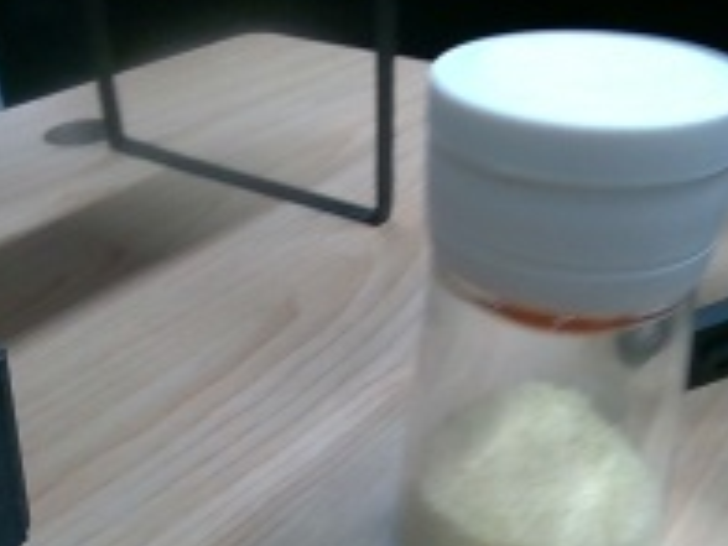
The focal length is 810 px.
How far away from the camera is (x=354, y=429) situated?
285 mm

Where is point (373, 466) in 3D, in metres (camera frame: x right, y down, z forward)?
(0.003, 0.065, 0.269)

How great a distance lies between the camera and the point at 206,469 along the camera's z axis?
0.263 metres

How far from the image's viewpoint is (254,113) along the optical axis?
57.5cm

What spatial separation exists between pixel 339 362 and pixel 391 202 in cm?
14.2

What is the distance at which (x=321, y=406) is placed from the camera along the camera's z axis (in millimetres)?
295

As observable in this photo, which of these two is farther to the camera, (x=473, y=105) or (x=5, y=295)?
(x=5, y=295)

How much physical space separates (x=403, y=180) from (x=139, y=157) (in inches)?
6.46

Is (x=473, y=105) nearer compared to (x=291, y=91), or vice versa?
(x=473, y=105)

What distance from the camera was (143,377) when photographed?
30.6 centimetres

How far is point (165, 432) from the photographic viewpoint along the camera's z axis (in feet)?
0.913

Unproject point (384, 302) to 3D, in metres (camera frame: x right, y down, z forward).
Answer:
(0.009, 0.014, 0.361)

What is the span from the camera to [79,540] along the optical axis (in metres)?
0.235

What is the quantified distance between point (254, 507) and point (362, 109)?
39.0 cm

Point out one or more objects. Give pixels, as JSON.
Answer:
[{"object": "jar", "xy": [562, 347]}]

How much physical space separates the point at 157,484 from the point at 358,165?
286 millimetres

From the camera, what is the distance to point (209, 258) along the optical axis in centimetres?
39.0

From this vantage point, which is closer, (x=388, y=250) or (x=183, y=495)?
(x=183, y=495)
